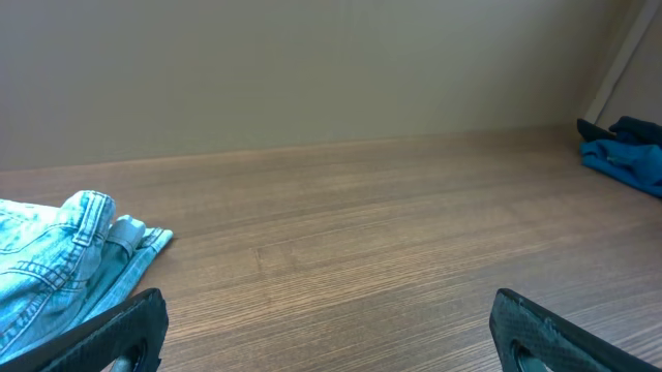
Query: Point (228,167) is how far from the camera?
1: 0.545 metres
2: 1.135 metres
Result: 1
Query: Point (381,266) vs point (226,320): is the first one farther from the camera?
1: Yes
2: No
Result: 1
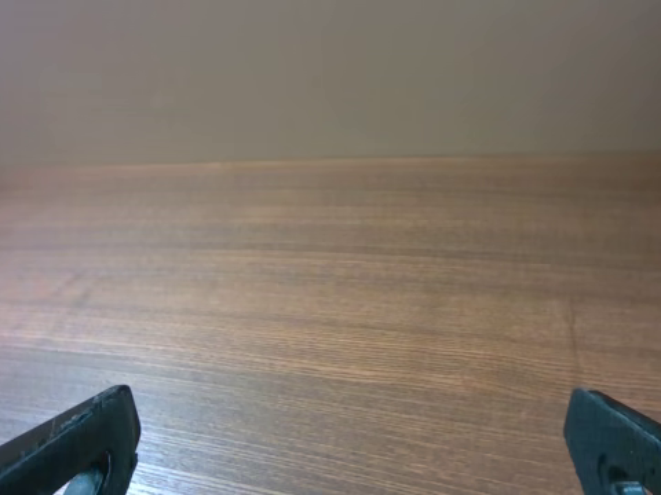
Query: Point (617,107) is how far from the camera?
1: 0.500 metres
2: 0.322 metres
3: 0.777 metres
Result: 1
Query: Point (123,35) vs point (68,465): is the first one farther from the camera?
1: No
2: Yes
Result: 2
